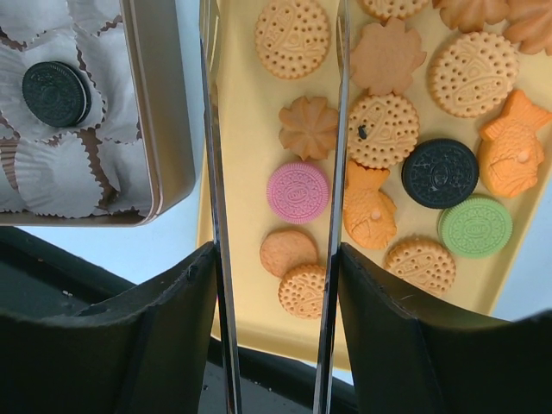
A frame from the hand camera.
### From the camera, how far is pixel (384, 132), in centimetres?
That's 21.2 centimetres.

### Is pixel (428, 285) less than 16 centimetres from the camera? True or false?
False

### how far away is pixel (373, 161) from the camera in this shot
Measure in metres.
About 0.219 metres from the camera.

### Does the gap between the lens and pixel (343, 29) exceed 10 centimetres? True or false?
True

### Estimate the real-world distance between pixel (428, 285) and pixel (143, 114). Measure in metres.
I'd say 0.217 metres.

